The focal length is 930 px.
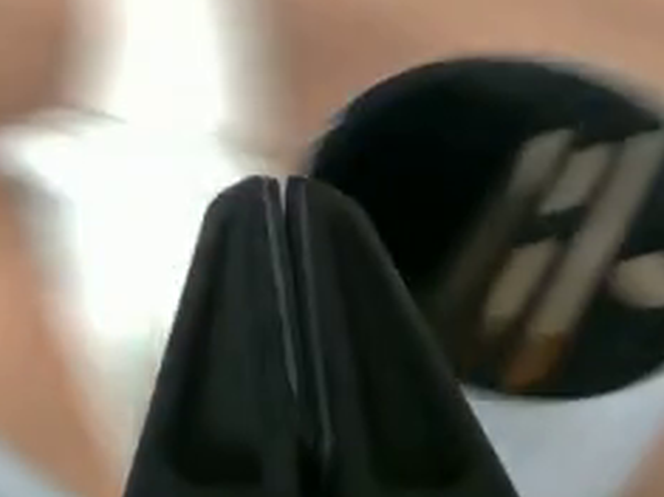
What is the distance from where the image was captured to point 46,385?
515mm

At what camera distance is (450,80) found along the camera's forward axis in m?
0.341

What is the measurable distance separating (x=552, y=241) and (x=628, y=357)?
4.6 cm

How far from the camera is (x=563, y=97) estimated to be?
354 mm

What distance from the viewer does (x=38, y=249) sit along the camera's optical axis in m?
0.568

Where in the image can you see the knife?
(148,91)

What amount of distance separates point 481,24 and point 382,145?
14.39 inches

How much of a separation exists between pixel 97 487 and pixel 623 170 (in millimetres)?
307

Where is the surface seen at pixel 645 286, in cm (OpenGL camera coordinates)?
(9.8, -1.2, -30.9)

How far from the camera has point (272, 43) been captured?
67.4 cm

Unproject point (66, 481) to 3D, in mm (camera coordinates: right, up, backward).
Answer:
(-143, -125, -483)

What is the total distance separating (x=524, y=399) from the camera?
0.287 metres

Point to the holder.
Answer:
[642,402]

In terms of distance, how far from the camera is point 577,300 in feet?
1.005

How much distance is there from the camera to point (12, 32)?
0.699 m
